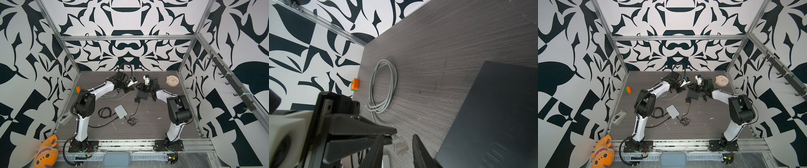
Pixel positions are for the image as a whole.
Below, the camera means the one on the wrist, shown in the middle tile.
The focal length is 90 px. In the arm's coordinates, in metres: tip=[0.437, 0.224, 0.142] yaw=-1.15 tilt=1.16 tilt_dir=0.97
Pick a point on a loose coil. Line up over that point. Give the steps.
Loose coil: pixel (383, 85)
Going straight down, the gripper lands at: (443, 135)
Gap right in the image ≈ -0.210 m
Gap up in the image ≈ 0.157 m
Image right, in the arm's axes = (cos(yaw), sin(yaw)) = (cos(-1.15), sin(-1.15)) = (0.408, -0.913)
Image up, in the arm's axes = (-sin(yaw), cos(yaw)) = (0.913, 0.408)
Move = gap right · image right + gap up · image up = -0.210 · (0.408, -0.913) + 0.157 · (0.913, 0.408) = (0.058, 0.256) m
Target = tip + move = (0.437, 0.224) + (0.058, 0.256) = (0.495, 0.480) m
Distance to move = √(0.058² + 0.256²) = 0.262 m
Lined up already (within 0.02 m)? 0.262 ≥ 0.02, so no
